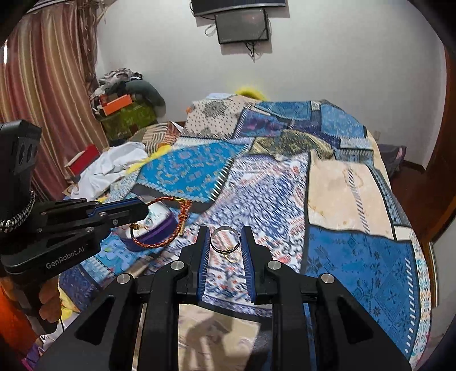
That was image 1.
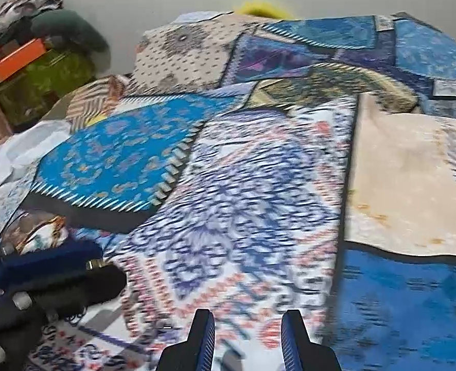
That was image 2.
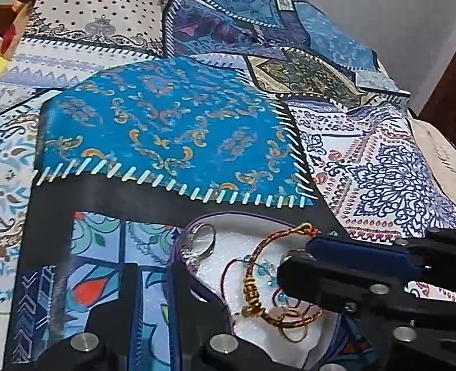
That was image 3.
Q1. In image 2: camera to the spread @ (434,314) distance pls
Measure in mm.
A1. 124 mm

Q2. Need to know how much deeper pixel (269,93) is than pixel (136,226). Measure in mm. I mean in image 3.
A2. 204 mm

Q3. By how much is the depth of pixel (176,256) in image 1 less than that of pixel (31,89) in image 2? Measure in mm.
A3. 1169 mm

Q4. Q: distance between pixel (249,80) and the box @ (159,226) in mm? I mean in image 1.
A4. 1441 mm

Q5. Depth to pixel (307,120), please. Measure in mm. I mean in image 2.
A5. 256 mm

